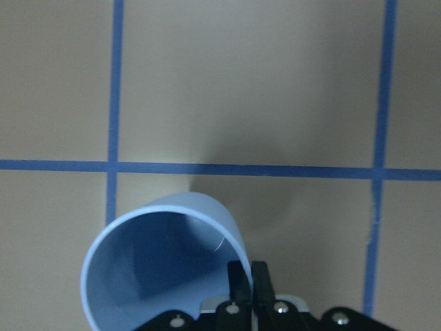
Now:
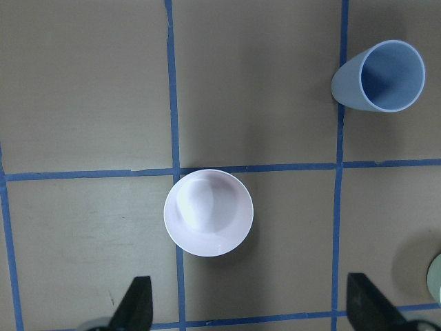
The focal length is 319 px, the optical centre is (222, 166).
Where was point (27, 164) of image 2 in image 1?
out of view
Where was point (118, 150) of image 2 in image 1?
out of view
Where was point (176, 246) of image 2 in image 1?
out of view
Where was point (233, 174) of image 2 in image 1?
out of view
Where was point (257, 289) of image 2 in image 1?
out of view
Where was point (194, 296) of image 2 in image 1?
out of view
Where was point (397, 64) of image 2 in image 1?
out of view
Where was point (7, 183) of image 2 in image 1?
out of view
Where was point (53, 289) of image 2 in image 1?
out of view
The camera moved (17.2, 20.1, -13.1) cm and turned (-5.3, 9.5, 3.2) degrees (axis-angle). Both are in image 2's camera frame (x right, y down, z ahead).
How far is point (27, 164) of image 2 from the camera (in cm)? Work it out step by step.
Same point in image 1: out of view, so can't triangulate
Depth: about 43.9 cm
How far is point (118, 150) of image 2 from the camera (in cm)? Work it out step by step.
Same point in image 1: out of view, so can't triangulate
Depth: about 44.6 cm
